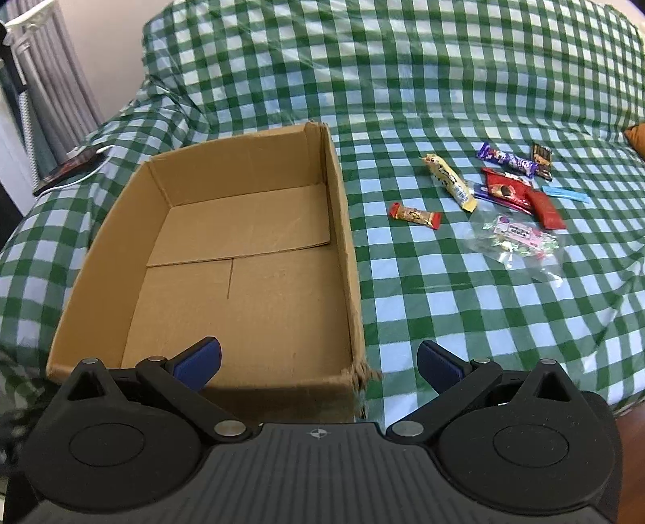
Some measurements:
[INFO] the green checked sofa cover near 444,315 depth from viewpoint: 30.0 cm.
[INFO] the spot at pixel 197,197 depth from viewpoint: 43.3 cm.
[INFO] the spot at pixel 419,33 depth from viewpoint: 46.9 cm.
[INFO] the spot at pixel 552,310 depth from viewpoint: 26.4 cm.
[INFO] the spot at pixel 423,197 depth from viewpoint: 44.4 cm.
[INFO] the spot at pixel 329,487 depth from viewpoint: 4.1 cm.
